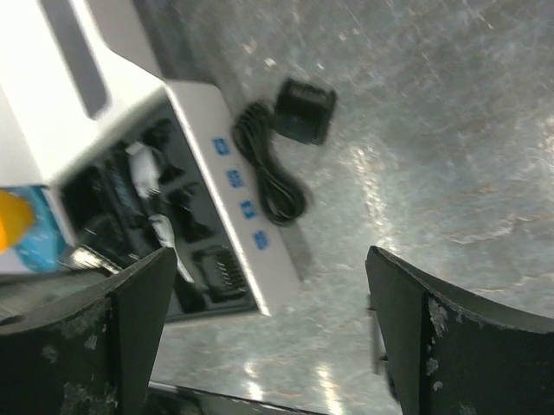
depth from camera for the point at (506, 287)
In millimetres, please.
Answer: 234 millimeters.
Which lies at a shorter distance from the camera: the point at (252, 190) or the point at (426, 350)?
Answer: The point at (426, 350).
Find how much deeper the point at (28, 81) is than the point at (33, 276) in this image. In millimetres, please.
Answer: 145 millimeters.
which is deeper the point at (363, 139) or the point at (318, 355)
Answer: The point at (318, 355).
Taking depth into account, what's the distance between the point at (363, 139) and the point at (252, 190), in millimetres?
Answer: 106 millimeters.
